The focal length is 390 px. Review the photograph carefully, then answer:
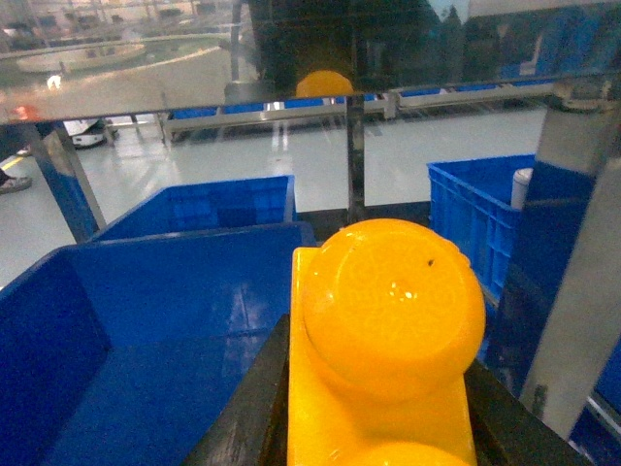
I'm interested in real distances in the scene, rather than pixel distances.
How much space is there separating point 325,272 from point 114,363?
59.8 centimetres

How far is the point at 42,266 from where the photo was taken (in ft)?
1.610

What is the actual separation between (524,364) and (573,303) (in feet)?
0.145

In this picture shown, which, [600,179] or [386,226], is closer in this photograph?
[386,226]

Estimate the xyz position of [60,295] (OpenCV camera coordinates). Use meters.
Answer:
(-0.341, 0.072, 0.513)

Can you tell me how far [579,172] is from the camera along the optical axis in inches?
5.61

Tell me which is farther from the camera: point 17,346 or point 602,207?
point 17,346

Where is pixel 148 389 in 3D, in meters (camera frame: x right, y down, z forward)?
(-0.222, 0.195, 0.508)

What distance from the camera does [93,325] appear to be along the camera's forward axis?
567 mm

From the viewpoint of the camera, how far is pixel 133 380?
1.730 ft

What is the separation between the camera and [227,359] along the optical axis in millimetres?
545

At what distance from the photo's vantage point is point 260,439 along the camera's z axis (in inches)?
2.36

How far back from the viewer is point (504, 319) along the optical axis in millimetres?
202

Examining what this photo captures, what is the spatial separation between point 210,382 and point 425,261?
1.665ft

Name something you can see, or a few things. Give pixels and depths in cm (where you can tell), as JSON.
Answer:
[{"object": "blue bin", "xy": [166, 321]}, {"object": "yellow block", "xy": [389, 321], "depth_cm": 6.0}]

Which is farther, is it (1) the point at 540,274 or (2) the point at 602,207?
(1) the point at 540,274

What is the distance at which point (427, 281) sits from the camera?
0.064m

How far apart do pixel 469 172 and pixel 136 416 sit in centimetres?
88.0
